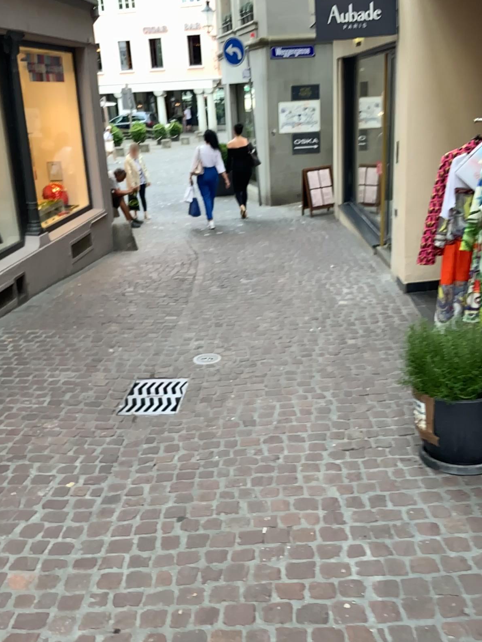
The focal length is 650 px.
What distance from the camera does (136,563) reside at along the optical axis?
2.52m

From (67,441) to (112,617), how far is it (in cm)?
146

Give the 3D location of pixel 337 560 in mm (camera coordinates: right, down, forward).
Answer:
(362, 896, 2454)

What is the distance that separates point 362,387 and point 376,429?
1.96 ft

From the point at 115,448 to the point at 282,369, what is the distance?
1377 millimetres

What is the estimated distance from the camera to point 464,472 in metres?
2.95

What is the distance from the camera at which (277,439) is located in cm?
346

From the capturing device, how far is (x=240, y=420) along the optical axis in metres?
3.71

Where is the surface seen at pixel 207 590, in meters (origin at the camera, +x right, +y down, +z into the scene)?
(-0.12, 0.96, 2.35)

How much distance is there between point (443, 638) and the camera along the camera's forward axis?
80.5 inches

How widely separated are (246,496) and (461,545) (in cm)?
93

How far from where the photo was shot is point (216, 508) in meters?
2.85

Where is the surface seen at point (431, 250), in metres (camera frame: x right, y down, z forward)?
(1.15, -0.42, 3.89)

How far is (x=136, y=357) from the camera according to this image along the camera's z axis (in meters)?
4.85

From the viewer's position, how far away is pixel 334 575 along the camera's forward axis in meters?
2.37

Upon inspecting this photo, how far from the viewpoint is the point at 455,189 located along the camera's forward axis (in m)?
3.60
